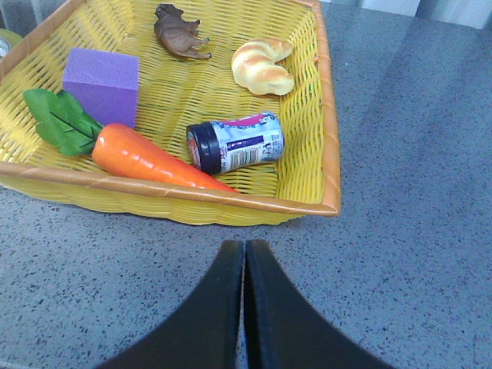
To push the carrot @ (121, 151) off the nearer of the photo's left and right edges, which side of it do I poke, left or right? right
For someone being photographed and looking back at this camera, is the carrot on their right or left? right
